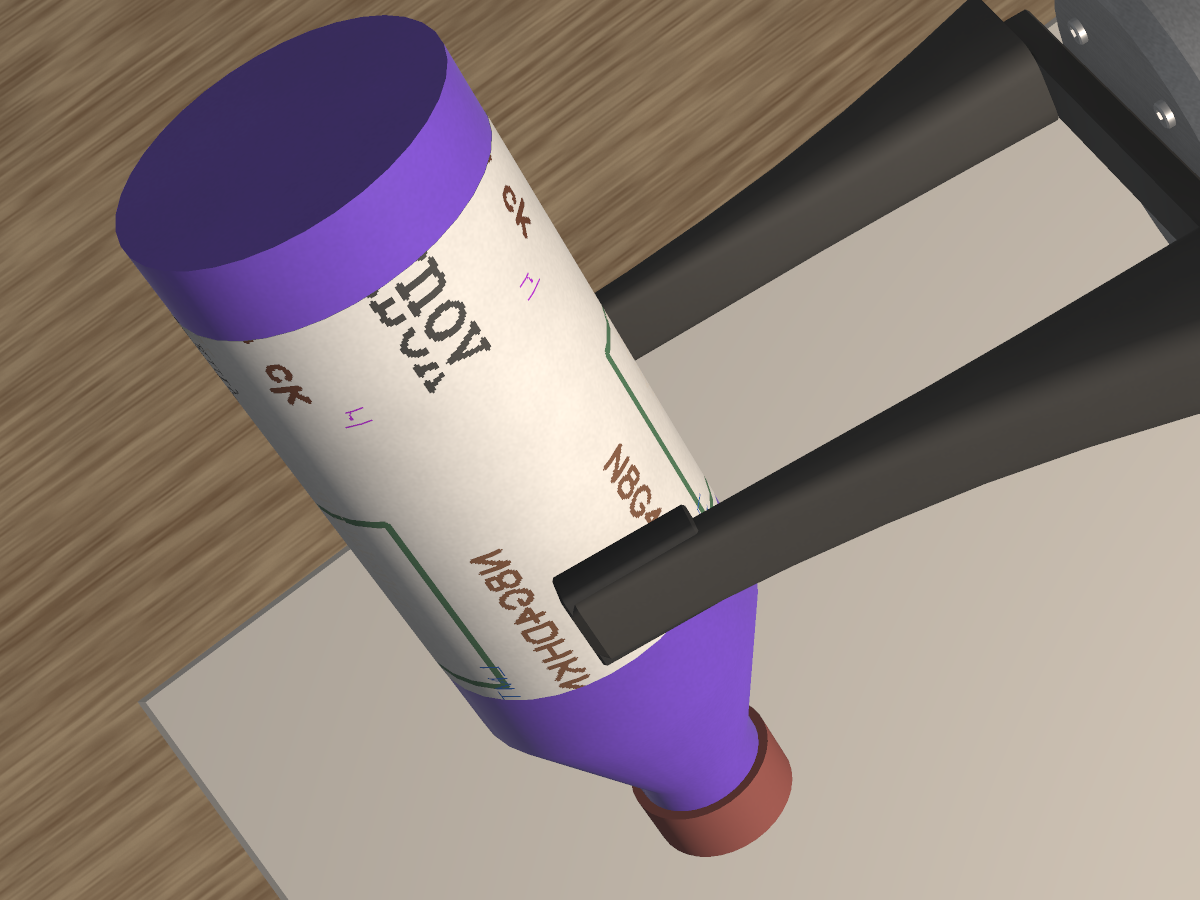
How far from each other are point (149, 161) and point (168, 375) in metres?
1.12

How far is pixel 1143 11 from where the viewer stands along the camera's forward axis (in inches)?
14.95

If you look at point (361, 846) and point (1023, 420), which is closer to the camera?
point (1023, 420)

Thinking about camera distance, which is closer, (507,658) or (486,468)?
(486,468)

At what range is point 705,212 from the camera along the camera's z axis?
4.909 ft

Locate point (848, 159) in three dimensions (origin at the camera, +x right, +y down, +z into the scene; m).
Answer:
(0.047, -0.055, 0.436)

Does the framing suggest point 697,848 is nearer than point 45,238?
Yes

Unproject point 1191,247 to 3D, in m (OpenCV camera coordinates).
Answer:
(0.096, -0.033, 0.375)

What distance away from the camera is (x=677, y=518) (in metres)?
0.39

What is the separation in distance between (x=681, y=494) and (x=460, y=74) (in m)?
0.09

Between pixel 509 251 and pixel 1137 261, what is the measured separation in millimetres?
382

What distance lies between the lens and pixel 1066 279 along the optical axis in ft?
2.30

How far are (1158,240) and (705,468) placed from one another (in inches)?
6.11

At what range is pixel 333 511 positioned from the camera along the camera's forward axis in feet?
1.27

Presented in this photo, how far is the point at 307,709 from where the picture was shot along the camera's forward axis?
0.67m

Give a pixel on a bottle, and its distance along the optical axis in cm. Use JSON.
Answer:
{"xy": [451, 401], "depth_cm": 36.5}

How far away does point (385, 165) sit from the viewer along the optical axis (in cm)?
34.4

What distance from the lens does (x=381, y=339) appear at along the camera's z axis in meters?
0.35
